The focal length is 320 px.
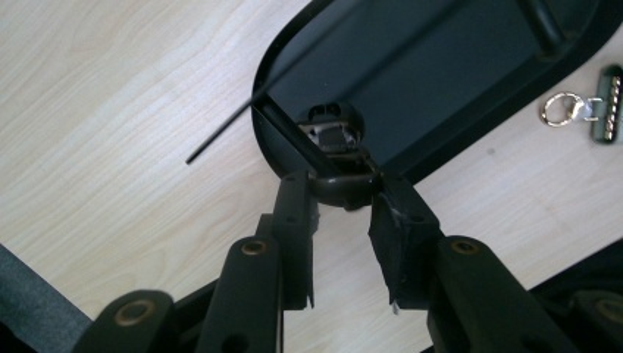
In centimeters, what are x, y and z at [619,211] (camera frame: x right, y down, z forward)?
(28.5, 3.2, 29.3)

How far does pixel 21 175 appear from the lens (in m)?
0.270

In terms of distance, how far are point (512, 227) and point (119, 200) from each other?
35.8cm

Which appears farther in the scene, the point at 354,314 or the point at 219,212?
the point at 354,314

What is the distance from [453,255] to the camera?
6.9 centimetres

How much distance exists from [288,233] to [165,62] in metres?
0.227

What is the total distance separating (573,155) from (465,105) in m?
0.112

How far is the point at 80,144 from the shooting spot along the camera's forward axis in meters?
0.264

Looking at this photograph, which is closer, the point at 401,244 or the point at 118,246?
the point at 401,244

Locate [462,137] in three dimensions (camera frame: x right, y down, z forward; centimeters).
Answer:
(12.6, -3.3, 26.7)

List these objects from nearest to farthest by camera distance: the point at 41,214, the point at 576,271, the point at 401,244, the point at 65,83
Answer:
the point at 401,244
the point at 65,83
the point at 41,214
the point at 576,271

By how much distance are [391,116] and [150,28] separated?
0.200m

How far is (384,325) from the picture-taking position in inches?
12.86

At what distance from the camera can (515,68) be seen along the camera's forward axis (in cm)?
25.3

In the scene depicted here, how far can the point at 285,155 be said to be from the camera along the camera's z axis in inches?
10.58

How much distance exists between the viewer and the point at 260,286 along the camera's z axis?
60mm

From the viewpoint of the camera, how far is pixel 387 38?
9.63 inches

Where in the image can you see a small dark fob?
(340, 158)
